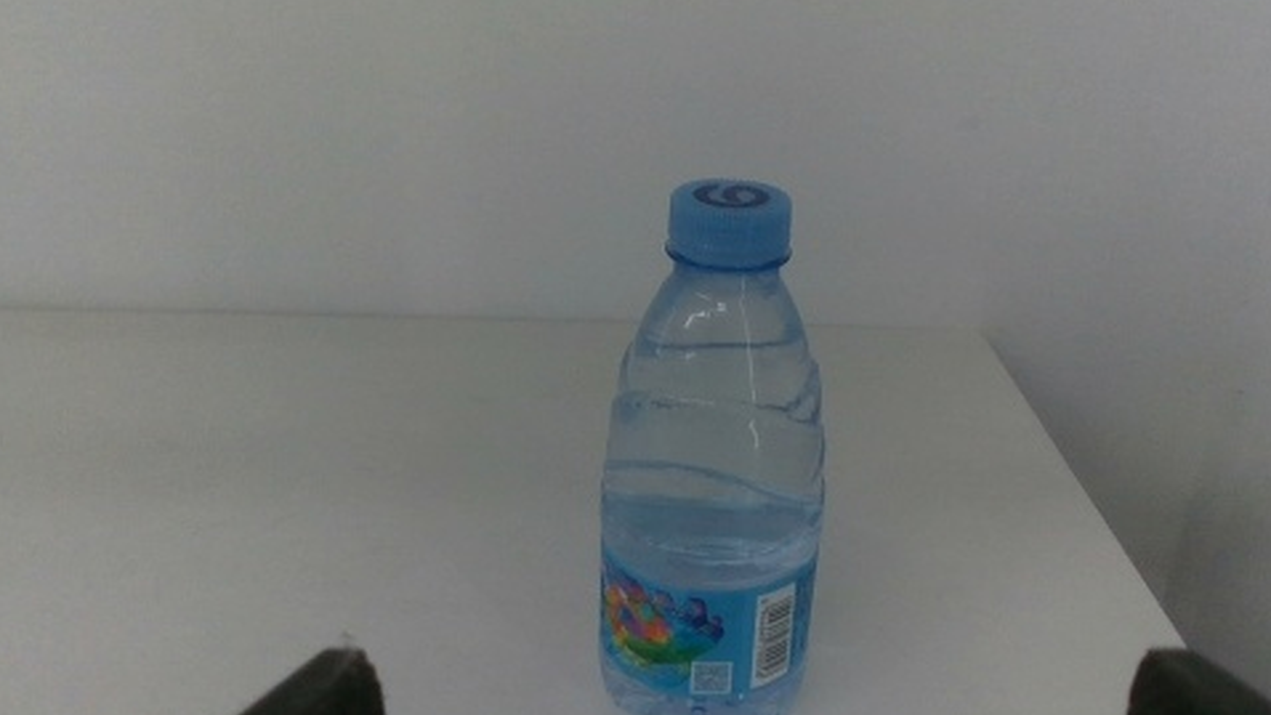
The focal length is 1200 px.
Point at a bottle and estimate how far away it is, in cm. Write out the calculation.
Location: (711, 469)
Edge pixels: (608, 460), (823, 464)
Span in the image = sqrt((823 - 608)**2 + (464 - 460)**2) = 215 px
Actual span ~ 6.1 cm
Depth = focal length * actual span / span in the image = 1200 * 6.1 / 215 = 34.0 cm
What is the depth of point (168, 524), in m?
0.458
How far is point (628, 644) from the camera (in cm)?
34.9
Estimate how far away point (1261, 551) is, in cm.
62.0
